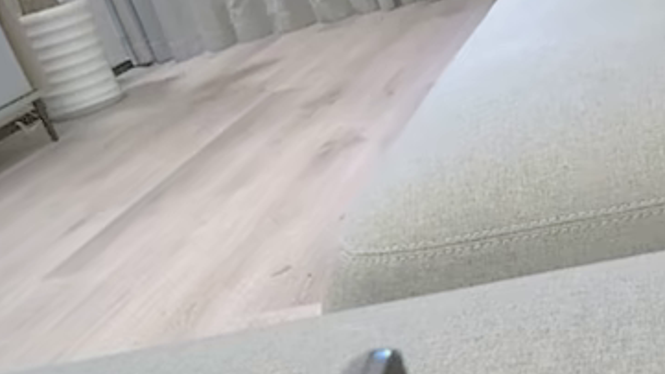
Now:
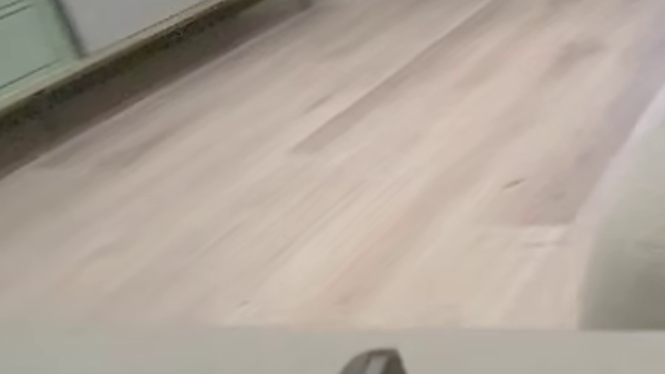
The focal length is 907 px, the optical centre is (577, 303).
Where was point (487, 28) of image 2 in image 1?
[246, 137]
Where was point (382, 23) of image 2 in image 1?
[137, 145]
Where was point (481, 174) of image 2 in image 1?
[249, 267]
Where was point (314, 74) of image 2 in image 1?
[67, 201]
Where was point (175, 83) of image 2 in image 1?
out of view
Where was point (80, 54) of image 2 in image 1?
out of view
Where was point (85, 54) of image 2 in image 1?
out of view
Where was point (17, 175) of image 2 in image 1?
out of view
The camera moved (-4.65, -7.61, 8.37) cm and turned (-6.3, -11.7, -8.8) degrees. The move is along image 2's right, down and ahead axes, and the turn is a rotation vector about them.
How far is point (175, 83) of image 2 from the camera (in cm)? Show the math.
In image 1: out of view, so can't triangulate
Depth by eye ~ 249.3 cm
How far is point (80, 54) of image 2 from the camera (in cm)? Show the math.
In image 1: out of view, so can't triangulate
Depth by eye ~ 219.2 cm
